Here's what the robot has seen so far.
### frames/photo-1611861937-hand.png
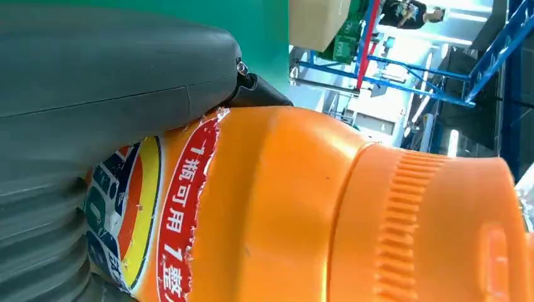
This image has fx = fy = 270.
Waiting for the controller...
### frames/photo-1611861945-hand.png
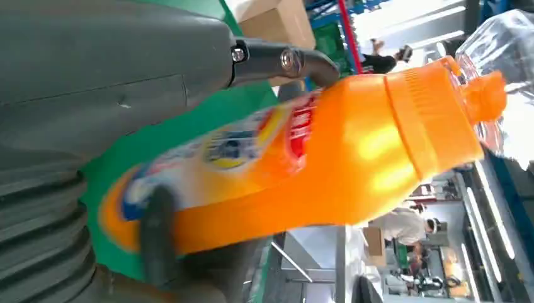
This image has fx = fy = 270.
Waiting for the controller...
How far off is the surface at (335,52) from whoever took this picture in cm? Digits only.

231.3

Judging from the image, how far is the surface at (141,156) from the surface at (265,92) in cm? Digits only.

47.5

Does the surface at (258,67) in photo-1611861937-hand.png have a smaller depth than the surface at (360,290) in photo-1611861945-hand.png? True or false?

true

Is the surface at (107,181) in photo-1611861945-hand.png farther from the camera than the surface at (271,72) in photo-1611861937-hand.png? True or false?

false

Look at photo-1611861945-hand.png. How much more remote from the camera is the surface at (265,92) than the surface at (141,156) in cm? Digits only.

40.4

